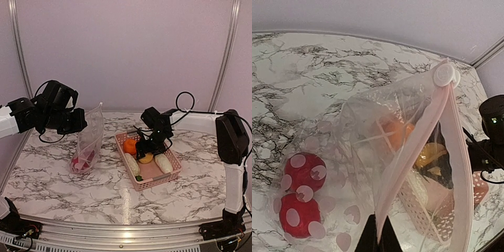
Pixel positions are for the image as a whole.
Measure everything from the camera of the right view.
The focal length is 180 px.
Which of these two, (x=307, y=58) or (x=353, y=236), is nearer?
(x=353, y=236)

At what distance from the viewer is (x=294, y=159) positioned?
260 millimetres

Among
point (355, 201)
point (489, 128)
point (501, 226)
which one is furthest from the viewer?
point (501, 226)

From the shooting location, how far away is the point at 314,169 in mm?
259

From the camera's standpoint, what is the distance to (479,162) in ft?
0.900

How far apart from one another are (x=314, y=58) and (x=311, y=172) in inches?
11.60

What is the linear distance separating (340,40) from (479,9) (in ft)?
1.581

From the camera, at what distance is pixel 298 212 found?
21.9 centimetres

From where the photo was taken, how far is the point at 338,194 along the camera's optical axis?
1.095 ft

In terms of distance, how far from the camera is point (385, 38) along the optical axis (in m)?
0.549

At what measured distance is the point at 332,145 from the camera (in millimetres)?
355

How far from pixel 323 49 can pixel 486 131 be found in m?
0.425

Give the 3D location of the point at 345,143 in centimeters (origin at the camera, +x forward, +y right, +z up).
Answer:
(37.3, -7.0, -3.6)

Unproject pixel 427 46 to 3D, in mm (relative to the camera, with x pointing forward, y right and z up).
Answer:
(610, 188, 304)

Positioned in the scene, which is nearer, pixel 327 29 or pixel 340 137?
pixel 340 137

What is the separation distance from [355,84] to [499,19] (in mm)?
605

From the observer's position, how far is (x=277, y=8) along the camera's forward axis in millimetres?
350
